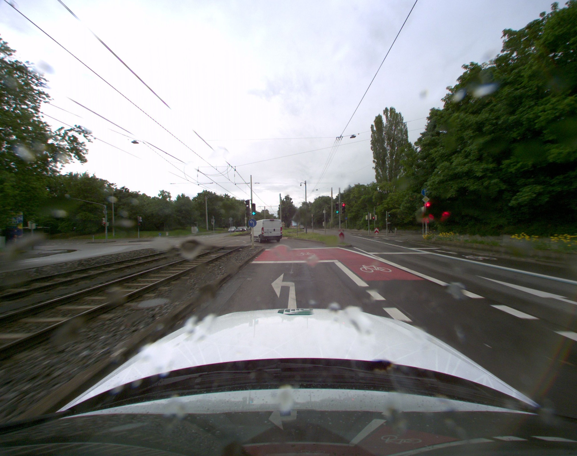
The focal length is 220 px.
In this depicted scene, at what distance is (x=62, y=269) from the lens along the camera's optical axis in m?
9.00

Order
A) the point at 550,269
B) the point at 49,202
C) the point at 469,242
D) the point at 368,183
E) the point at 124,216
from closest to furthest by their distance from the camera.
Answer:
1. the point at 550,269
2. the point at 469,242
3. the point at 49,202
4. the point at 368,183
5. the point at 124,216

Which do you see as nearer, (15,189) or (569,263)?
(569,263)

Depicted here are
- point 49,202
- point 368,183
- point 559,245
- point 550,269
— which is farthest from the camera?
point 368,183

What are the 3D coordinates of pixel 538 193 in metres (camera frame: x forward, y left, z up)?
(10.49, -11.94, 1.59)

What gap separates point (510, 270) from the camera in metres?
7.03

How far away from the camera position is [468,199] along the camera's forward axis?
16.2 metres

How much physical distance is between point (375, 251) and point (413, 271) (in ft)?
18.3

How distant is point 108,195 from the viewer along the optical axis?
168ft

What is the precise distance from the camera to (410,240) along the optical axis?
18563 mm

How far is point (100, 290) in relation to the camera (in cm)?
609

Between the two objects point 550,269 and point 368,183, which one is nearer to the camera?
point 550,269

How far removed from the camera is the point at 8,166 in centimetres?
1457

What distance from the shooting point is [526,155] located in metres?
11.2

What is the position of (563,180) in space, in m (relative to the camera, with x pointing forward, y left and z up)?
(10.15, -12.73, 2.15)

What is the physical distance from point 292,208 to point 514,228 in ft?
199

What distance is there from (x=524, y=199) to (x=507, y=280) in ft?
24.9

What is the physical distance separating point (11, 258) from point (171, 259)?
12598 millimetres

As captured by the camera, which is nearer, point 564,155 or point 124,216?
point 564,155

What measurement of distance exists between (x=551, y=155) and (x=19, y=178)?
30.7m

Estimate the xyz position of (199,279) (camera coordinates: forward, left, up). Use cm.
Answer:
(641, 276, -154)

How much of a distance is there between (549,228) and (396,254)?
8644 millimetres

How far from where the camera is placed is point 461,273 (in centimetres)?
661
